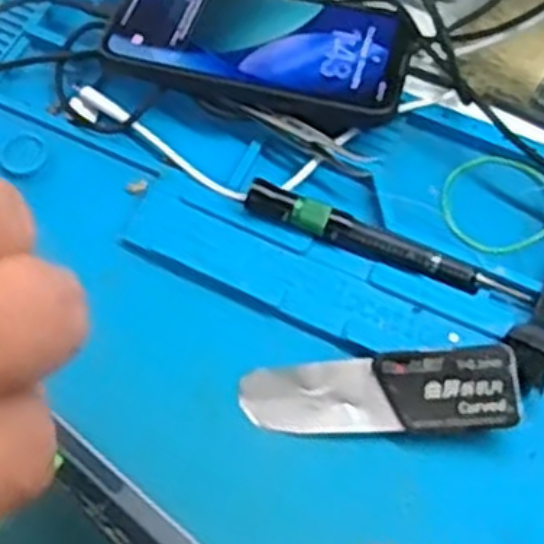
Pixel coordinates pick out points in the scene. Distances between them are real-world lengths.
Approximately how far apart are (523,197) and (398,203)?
6.1 centimetres

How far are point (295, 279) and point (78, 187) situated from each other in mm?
114

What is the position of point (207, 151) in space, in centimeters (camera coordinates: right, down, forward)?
(-3.2, -5.9, 47.4)

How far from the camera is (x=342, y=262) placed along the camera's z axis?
0.443 m

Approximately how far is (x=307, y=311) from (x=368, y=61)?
128 millimetres

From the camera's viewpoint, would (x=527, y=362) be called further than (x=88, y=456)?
Yes

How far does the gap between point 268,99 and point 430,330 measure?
132 millimetres

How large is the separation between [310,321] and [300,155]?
83 mm

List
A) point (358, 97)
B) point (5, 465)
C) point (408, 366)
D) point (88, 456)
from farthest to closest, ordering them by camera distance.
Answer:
point (358, 97), point (408, 366), point (88, 456), point (5, 465)

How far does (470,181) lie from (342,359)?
116 millimetres

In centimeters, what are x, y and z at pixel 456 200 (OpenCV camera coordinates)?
(8.7, -3.4, 46.6)

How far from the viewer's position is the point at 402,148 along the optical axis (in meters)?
0.474

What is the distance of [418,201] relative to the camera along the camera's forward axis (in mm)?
462

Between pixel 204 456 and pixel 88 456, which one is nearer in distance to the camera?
pixel 88 456

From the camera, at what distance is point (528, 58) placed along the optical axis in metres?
0.481

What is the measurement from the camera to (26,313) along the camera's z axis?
164 mm

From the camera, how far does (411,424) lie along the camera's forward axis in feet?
1.338

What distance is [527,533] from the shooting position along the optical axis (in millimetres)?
401

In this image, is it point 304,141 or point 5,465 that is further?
point 304,141

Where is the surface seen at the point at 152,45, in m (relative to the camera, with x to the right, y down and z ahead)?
(-0.059, -0.111, 0.468)

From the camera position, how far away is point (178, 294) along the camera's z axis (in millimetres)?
434

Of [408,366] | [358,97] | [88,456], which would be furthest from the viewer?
[358,97]

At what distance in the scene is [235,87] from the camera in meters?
0.463
